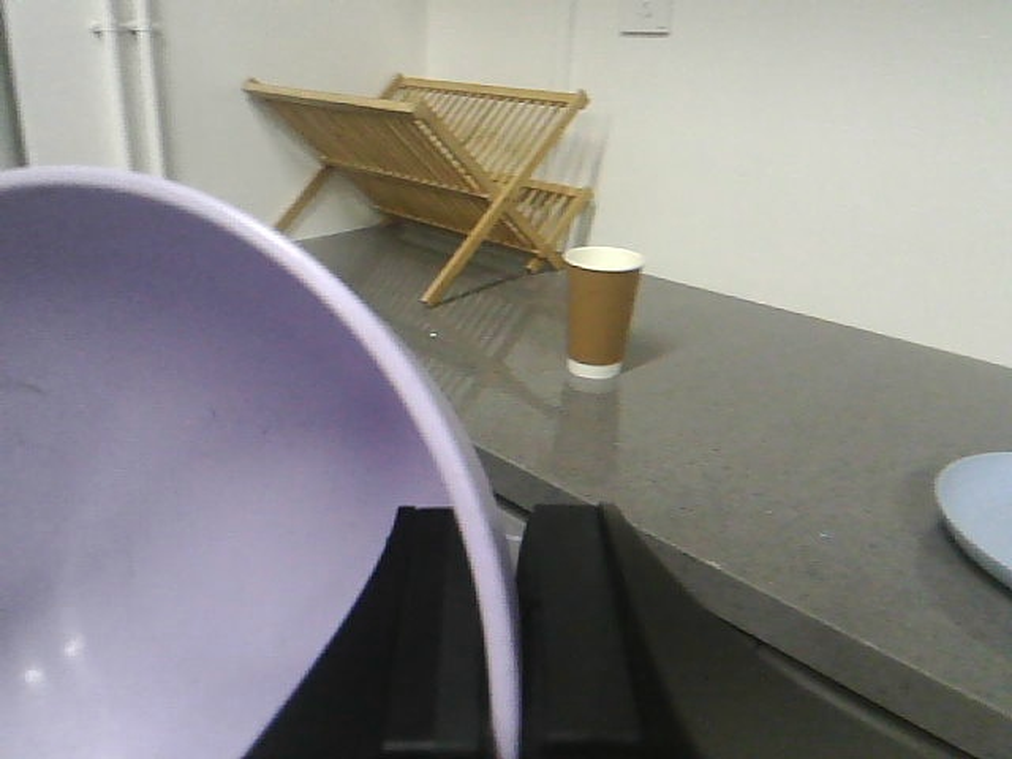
Question: Answer right or left: where is the light blue plate near (974, 483) relative to the brown paper cup near (603, 272) in the photo?
Answer: right

Question: Which way, up or down in the image, would the brown paper cup near (603, 272) have to slide to end up at the wooden rack near (445, 154)?
Answer: up

Question: relative to the brown paper cup near (603, 272), is the wooden rack near (445, 154) left or right in the picture?
Answer: left

Question: Is the brown paper cup near (603, 272) under 0.13 metres across? True or false?
Answer: true

